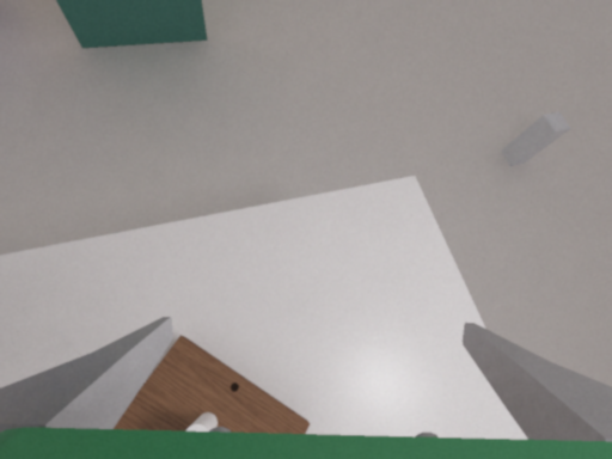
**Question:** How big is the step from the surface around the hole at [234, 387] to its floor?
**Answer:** Around 1 centimeter.

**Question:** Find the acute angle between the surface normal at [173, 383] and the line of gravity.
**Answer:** Around 0°.

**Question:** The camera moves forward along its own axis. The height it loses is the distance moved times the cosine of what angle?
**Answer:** Around 24°.

